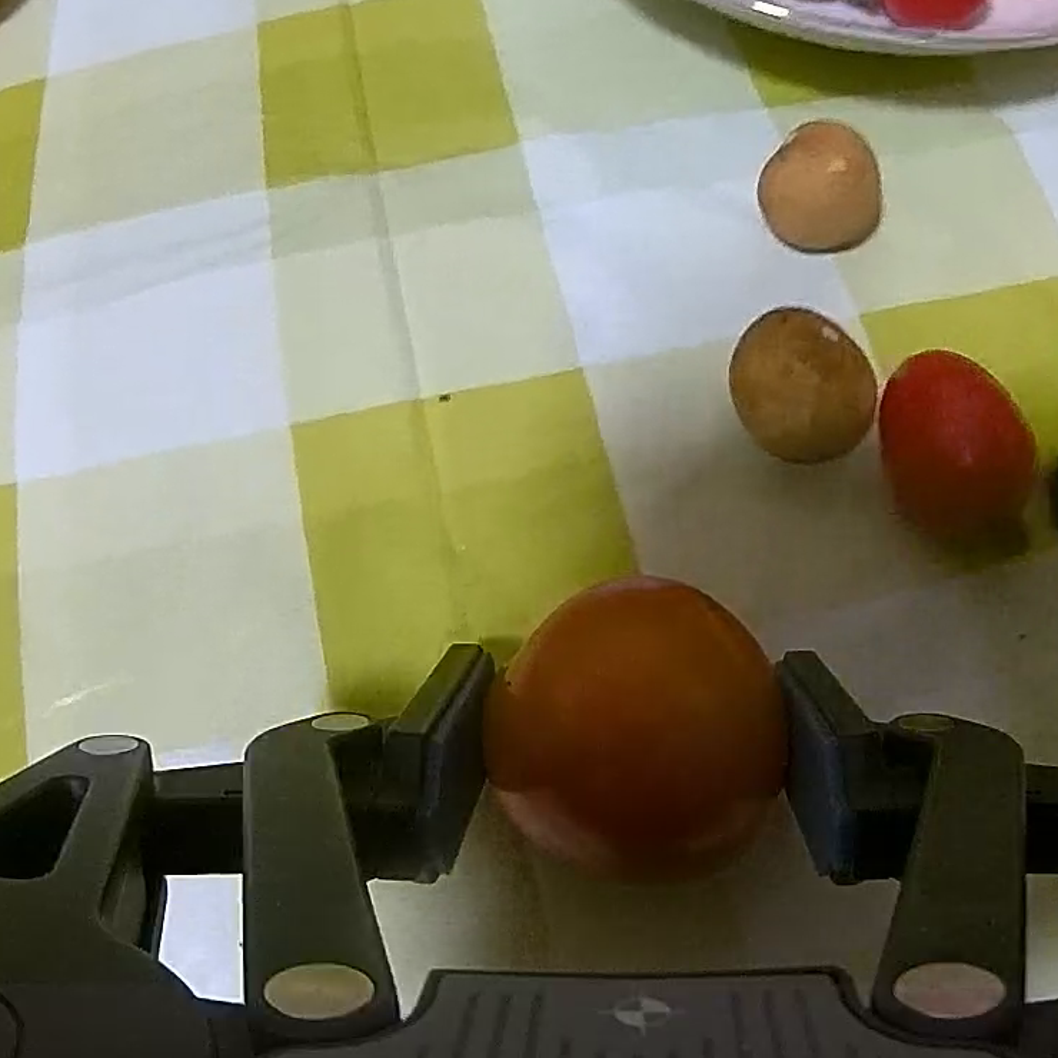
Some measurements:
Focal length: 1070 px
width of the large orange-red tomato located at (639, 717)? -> 3.7 cm
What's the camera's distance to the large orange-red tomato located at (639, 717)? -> 12.3 cm
